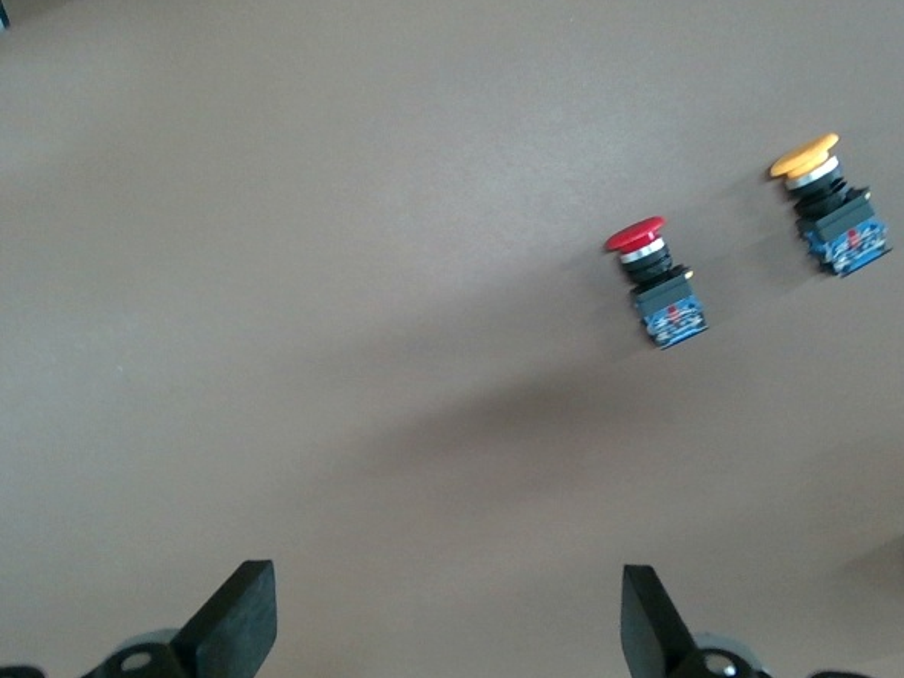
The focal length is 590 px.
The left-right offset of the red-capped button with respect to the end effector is 100 millimetres right.
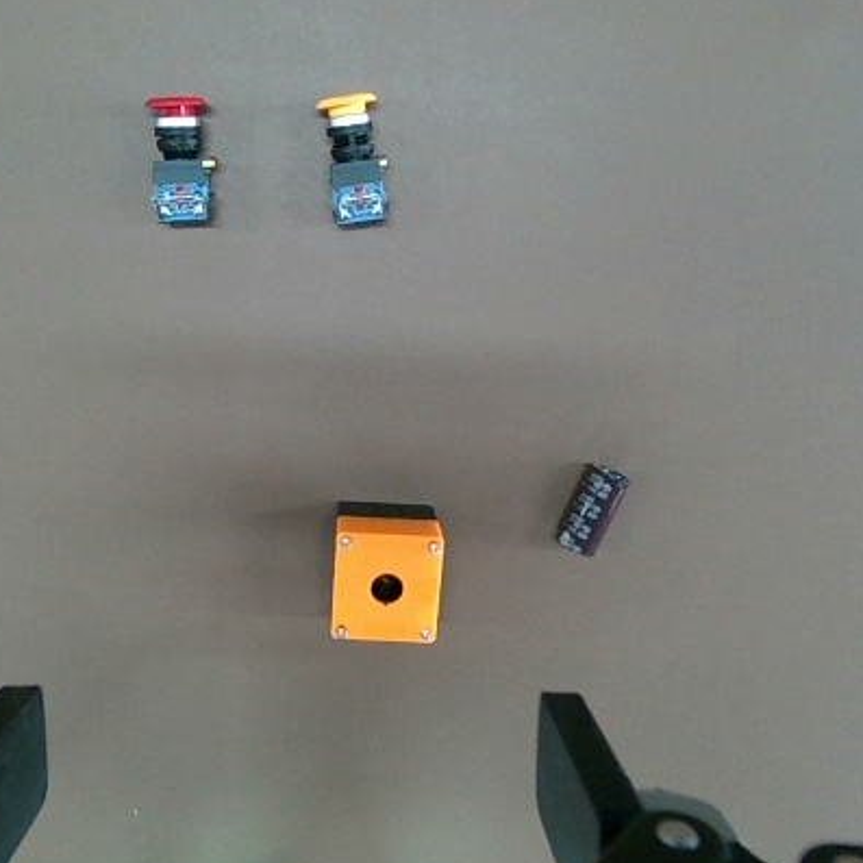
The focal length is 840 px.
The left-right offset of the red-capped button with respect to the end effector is 102 millimetres left.
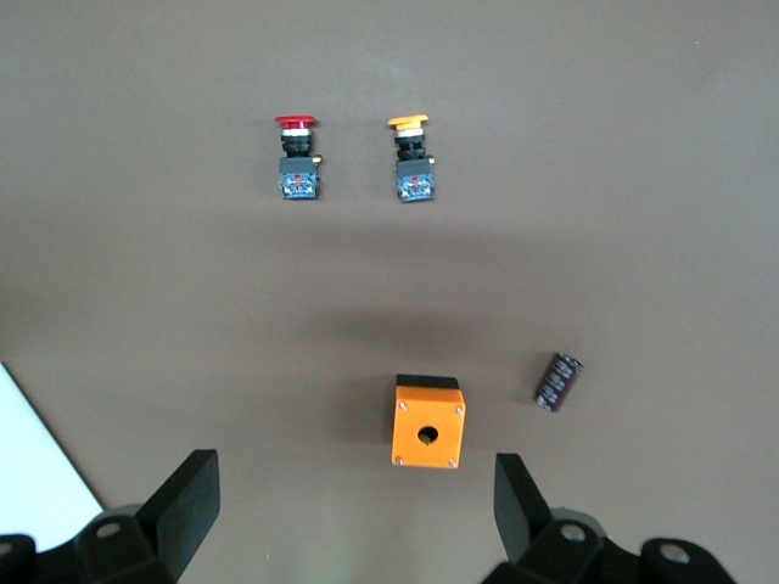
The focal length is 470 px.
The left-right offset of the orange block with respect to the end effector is 51 millimetres right.
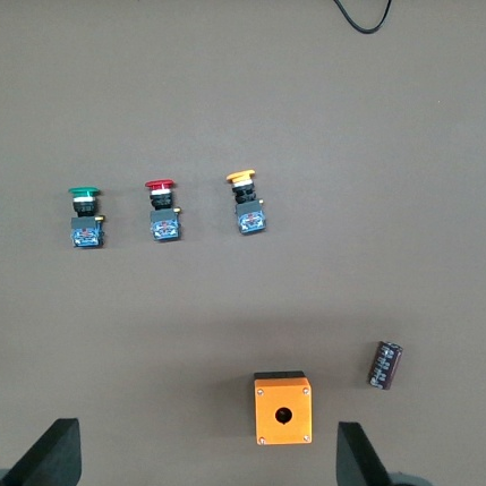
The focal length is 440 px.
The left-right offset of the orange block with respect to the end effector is 67 millimetres right.
